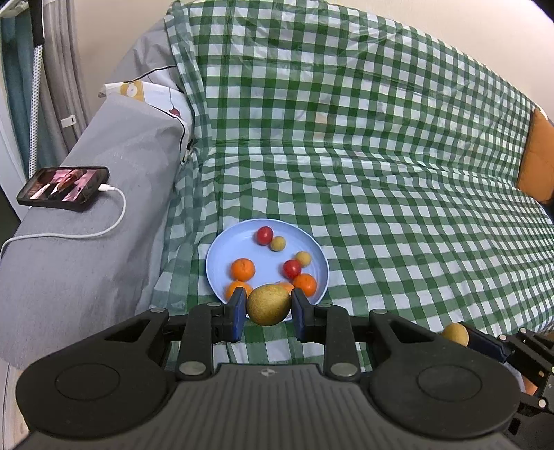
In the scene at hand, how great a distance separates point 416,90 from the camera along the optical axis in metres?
0.596

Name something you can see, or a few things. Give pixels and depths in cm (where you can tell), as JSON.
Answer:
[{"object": "orange cushion", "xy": [535, 156]}, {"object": "phone", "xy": [62, 189], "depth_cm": 25.2}, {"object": "checked cover", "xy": [381, 194], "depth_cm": 58.7}, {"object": "light blue plate", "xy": [222, 253], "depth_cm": 41.3}, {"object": "yellow-green round fruit", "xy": [268, 305], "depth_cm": 13.3}]

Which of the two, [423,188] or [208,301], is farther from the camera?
[423,188]

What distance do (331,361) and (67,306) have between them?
258mm

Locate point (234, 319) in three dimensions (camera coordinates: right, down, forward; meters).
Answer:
(-0.015, 0.037, 0.102)

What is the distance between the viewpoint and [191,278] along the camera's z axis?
367 mm

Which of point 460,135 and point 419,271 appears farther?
point 460,135

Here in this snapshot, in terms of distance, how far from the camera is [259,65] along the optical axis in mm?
544

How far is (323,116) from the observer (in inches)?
25.40

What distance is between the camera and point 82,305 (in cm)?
20.5

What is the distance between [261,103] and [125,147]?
1.250 feet

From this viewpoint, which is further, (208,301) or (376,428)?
(208,301)

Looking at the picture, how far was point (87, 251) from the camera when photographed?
0.773 ft

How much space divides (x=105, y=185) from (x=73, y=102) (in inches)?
27.73

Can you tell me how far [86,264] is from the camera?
8.97 inches

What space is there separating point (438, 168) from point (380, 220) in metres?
0.408

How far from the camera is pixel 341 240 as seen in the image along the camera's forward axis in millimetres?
484

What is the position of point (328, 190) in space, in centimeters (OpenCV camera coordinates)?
(13.0, -9.1, 56.6)
